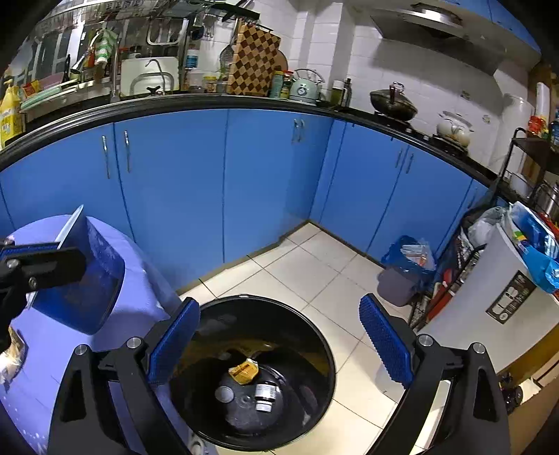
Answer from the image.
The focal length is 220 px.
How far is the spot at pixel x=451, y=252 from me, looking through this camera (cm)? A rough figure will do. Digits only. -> 73
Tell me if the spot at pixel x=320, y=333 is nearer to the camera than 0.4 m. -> Yes.
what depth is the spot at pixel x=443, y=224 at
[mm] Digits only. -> 857
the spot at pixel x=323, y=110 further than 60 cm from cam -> Yes.
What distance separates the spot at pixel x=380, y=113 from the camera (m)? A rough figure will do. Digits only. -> 1.07
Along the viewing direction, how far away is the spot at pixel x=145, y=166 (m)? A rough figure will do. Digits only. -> 0.49
